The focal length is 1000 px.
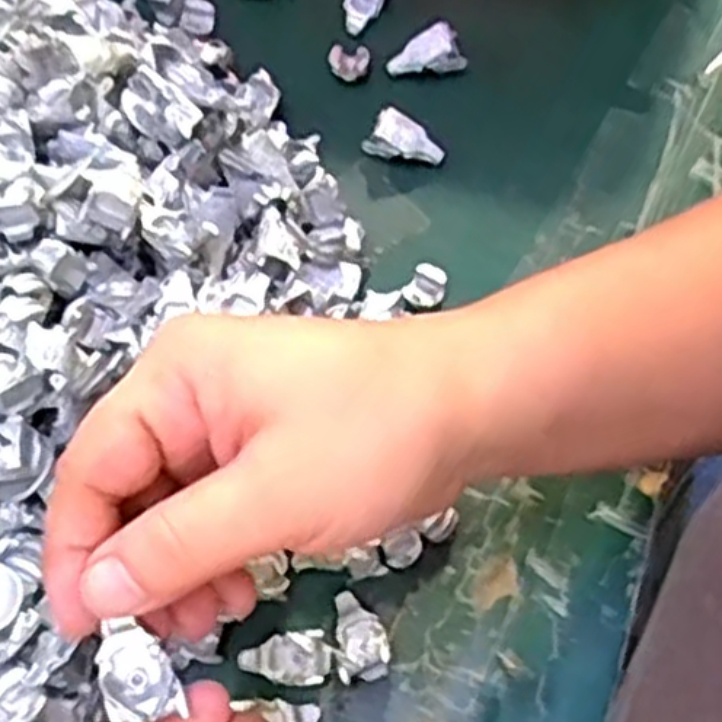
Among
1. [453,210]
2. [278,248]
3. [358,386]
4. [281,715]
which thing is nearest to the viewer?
[358,386]

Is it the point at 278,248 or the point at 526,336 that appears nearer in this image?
the point at 526,336

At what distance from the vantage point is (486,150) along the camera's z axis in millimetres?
425

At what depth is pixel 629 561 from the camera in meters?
0.343

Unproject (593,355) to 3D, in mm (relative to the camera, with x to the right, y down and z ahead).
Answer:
(59, -1, 254)

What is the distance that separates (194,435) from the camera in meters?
0.236

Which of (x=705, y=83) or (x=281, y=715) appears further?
(x=705, y=83)

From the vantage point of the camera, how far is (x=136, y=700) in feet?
0.789

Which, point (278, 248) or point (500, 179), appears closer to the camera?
point (278, 248)

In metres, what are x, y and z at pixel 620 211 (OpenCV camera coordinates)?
(0.104, -0.059, 0.405)

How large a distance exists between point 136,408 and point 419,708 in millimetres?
159

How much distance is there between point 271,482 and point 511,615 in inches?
5.89

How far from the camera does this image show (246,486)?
0.221 m

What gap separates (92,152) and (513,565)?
0.214m

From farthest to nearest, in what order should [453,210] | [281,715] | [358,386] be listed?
[453,210]
[281,715]
[358,386]

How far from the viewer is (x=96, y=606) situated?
230 mm

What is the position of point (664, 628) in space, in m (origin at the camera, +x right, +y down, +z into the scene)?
(0.075, 0.066, 0.239)

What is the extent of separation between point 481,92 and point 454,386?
9.14 inches

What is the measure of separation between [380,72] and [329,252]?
0.106m

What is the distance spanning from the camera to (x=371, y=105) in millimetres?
436

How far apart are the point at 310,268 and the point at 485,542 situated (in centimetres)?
12.3

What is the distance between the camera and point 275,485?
0.221 meters

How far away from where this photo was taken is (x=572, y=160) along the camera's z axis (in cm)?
41.6
